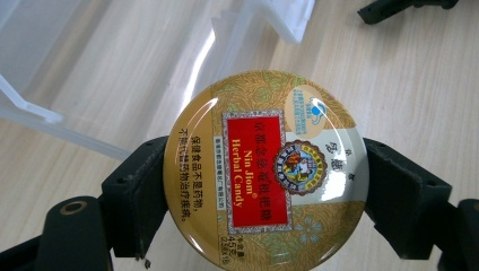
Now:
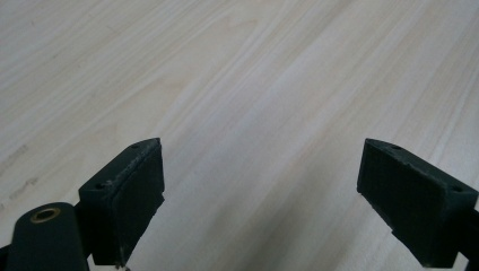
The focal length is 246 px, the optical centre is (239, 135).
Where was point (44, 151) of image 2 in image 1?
out of view
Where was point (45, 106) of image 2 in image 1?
out of view
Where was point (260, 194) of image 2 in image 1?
out of view
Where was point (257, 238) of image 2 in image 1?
out of view
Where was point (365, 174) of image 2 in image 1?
on the gripper
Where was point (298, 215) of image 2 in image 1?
out of view
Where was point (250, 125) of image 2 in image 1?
out of view
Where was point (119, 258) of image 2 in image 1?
on the gripper
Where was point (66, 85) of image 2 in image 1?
out of view
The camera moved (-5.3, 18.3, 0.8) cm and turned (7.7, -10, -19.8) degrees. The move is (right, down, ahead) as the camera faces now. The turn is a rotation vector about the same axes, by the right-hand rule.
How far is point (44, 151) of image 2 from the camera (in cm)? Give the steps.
In image 1: out of view, so can't triangulate
Depth by eye ≈ 16.3 cm
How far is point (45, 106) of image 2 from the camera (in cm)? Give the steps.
In image 1: out of view, so can't triangulate
Depth by eye ≈ 17.9 cm
